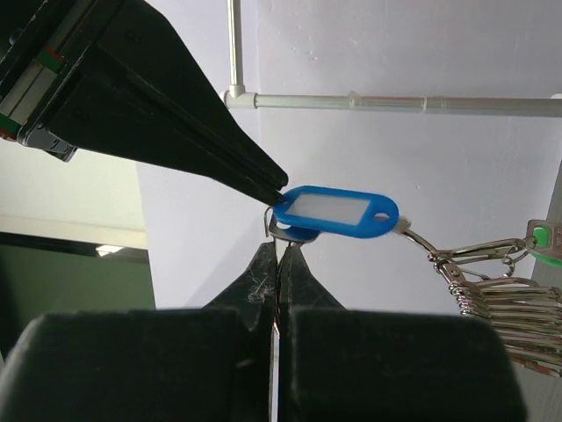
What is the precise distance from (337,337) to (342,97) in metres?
0.521

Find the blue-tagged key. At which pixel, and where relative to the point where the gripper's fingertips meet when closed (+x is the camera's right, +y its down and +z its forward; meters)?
(339, 211), offset (0.022, -0.017, -0.030)

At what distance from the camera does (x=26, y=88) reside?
10.1 cm

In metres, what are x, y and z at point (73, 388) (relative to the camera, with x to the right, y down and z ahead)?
(-0.019, 0.016, 0.031)

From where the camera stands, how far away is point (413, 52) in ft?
2.118

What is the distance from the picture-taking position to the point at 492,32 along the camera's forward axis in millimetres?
602

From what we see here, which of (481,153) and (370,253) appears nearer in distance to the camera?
(481,153)

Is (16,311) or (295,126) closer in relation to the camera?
(295,126)

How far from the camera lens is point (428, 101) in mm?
481

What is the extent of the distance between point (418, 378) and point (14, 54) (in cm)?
12.7

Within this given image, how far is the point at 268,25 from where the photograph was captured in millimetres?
698

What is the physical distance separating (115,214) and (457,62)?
3.250 feet

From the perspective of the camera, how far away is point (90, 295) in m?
1.219

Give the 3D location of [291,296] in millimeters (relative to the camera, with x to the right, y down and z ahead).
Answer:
(2, 22, 89)

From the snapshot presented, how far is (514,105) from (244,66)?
1.683ft

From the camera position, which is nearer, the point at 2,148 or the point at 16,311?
the point at 2,148

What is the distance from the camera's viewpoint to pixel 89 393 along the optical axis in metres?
0.030

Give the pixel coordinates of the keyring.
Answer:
(496, 290)

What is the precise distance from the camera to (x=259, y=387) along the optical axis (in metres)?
0.067
